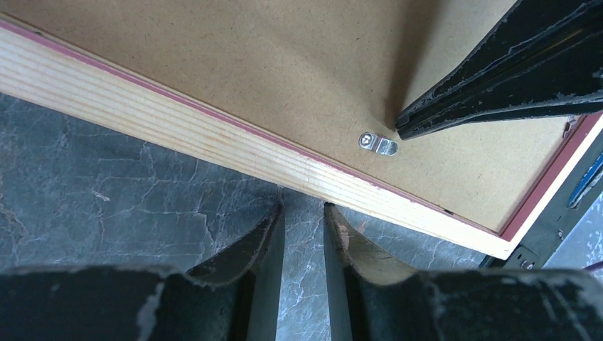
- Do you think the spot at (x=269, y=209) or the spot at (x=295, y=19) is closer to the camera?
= spot at (x=295, y=19)
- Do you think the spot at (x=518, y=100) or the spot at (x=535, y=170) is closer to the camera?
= spot at (x=518, y=100)
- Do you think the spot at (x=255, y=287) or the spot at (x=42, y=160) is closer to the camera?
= spot at (x=255, y=287)
